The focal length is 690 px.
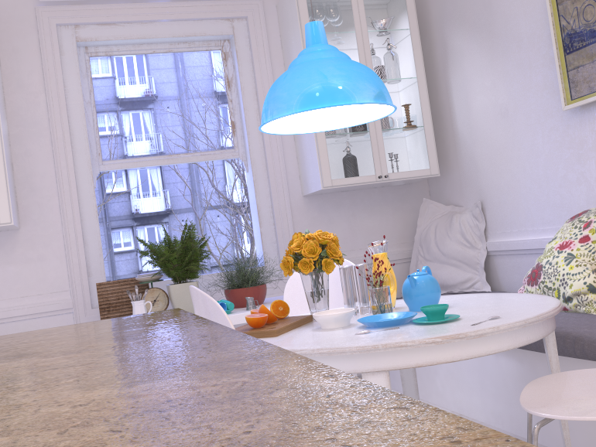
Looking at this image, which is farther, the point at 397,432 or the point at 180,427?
the point at 180,427

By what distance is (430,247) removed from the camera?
4494mm

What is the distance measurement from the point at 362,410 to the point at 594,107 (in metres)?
3.32

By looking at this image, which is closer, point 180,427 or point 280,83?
point 180,427

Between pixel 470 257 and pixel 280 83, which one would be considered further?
pixel 470 257

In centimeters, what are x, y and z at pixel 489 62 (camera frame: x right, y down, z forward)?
(112, -94, 405)

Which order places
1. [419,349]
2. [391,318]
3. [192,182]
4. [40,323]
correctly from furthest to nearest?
[192,182] → [40,323] → [391,318] → [419,349]

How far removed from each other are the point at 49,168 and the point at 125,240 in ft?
11.2

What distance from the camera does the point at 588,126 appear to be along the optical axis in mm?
3360

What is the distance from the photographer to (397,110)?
4.42m

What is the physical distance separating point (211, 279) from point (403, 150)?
1.49 metres

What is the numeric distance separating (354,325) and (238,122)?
2.62 meters

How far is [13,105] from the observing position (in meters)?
4.10

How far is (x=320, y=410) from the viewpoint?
365 mm

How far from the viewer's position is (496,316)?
2046mm

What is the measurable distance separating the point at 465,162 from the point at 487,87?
1.74 ft

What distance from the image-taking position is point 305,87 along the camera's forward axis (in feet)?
8.47

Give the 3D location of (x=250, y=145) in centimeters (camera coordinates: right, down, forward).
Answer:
(-32, -52, 456)

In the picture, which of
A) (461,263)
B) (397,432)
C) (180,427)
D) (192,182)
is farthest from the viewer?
(192,182)

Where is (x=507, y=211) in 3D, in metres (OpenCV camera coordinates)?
(1.22, -0.07, 4.06)

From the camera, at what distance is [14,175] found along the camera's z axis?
4.07 metres

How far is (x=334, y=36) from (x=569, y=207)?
177 centimetres

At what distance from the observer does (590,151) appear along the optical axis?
11.1 ft
